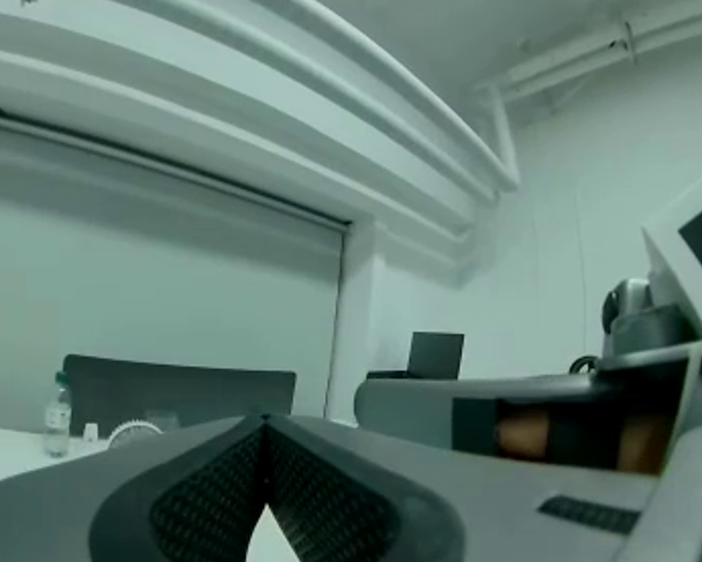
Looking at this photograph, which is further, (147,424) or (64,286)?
(64,286)

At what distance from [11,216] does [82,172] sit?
0.318 m

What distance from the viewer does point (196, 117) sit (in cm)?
97.4

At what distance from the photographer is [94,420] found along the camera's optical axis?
619 mm

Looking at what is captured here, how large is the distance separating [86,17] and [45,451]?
136.5 centimetres

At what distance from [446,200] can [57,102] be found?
6.868 ft

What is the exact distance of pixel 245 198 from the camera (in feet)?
4.323

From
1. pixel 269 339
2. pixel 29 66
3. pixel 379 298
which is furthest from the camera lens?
pixel 379 298

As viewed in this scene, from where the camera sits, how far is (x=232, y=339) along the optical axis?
123.6 centimetres

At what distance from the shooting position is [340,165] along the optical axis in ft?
4.938

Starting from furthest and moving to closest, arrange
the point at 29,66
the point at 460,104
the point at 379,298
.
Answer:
the point at 460,104 > the point at 379,298 > the point at 29,66

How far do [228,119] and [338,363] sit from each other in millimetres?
1283

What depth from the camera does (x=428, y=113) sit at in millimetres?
1132

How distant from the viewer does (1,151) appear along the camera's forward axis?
0.574 meters

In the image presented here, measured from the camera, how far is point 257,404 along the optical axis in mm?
1026

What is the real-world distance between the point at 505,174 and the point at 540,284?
33.37 inches

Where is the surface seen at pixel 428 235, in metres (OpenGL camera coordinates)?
(0.508, 0.293, -2.051)

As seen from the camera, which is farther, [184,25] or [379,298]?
[379,298]

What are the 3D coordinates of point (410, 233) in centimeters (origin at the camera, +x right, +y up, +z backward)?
(36.0, 28.4, -189.5)

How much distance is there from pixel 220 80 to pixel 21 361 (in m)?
1.267

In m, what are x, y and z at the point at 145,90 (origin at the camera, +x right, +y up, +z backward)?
(-0.709, 0.713, -0.831)

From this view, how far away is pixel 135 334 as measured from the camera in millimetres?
941

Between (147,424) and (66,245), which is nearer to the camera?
(147,424)
